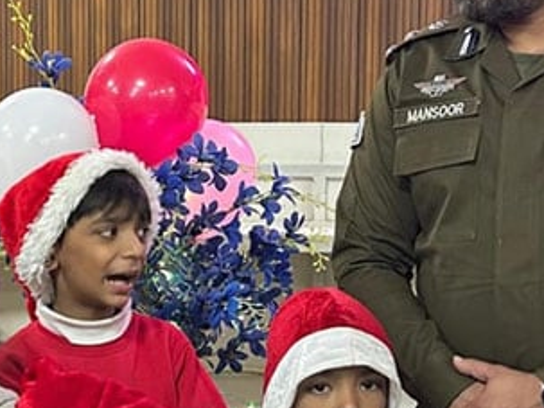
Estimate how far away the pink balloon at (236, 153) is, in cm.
363.4
